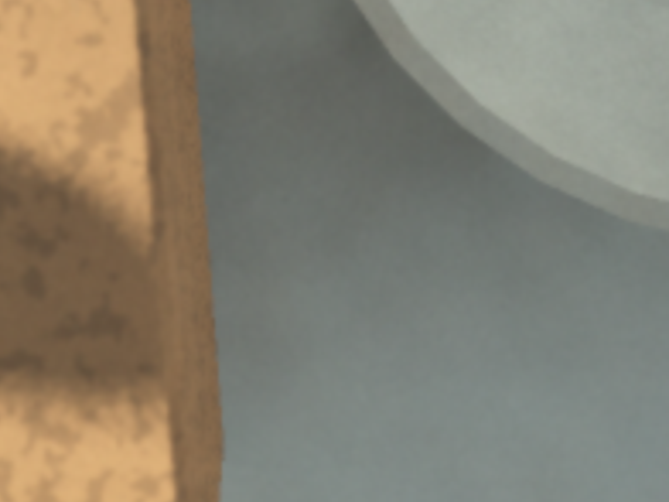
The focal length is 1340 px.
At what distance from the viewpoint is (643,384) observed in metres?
0.183

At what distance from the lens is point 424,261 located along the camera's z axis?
0.592ft

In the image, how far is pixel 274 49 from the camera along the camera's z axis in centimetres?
17.8

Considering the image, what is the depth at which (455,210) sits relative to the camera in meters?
0.180

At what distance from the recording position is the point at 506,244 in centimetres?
18.1
